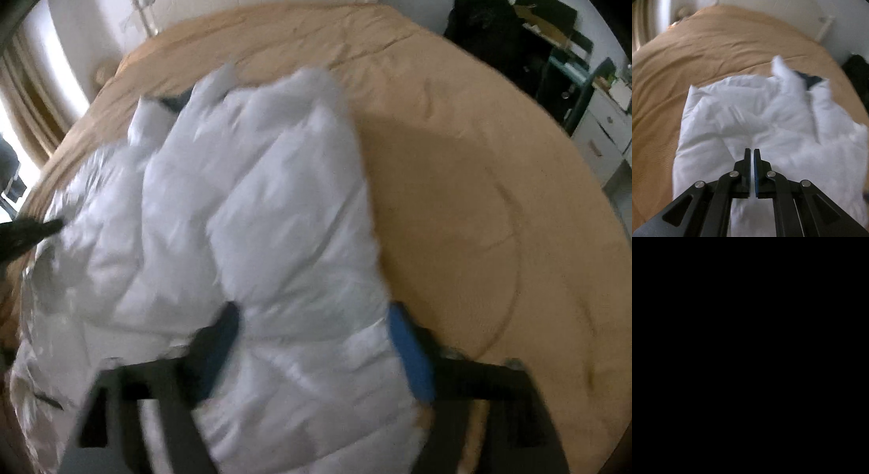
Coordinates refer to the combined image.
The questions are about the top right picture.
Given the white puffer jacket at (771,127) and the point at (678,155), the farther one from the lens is the white puffer jacket at (771,127).
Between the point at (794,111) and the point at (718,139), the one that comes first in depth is the point at (718,139).
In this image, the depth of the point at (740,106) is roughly 18.5cm.
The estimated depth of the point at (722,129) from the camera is 15.1cm.
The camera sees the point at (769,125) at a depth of 18.9cm.
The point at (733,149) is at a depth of 14.4cm.
